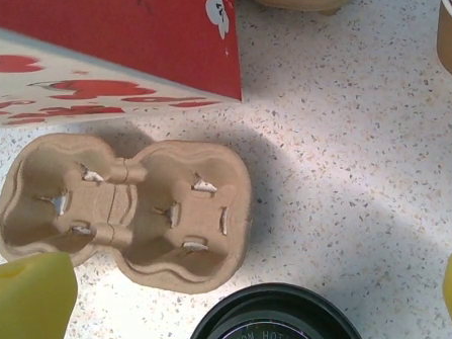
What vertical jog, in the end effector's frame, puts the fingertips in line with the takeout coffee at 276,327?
Down by 3.2 inches
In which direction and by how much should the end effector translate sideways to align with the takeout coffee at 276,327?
Right by 0.3 inches
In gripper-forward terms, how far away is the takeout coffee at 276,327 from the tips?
Roughly 1.8 inches
